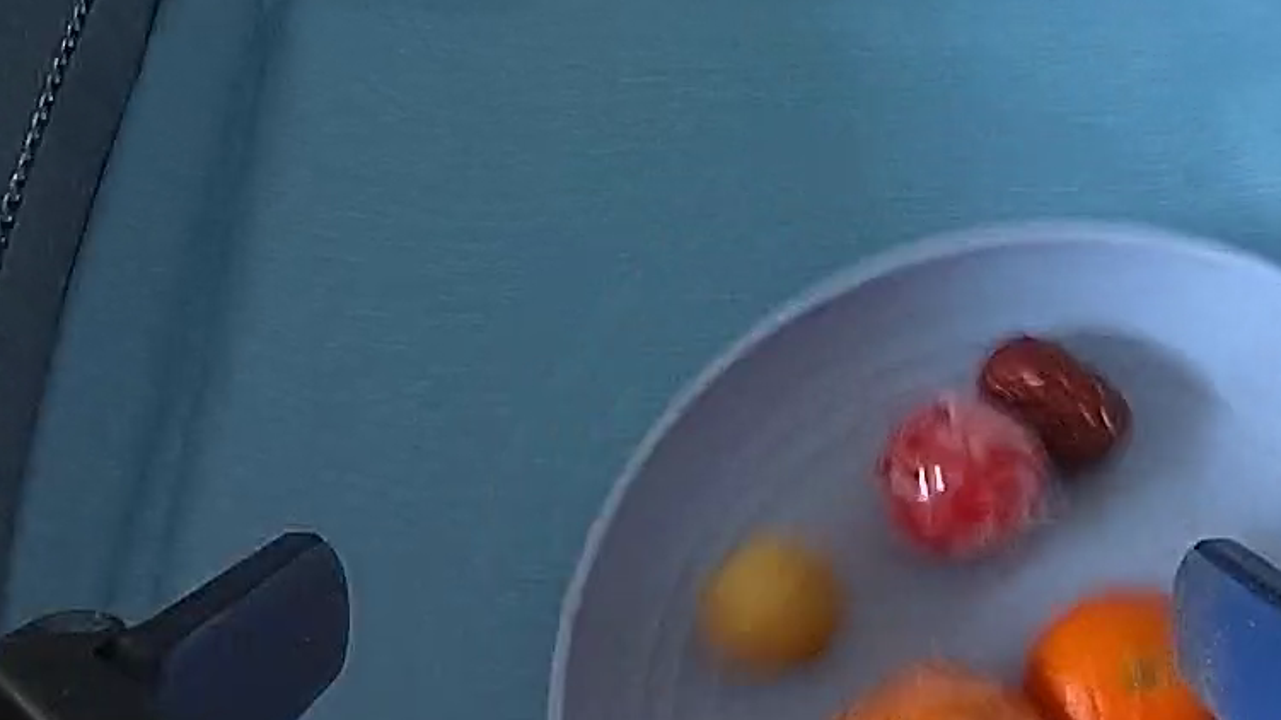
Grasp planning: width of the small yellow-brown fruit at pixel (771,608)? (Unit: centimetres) 2.4
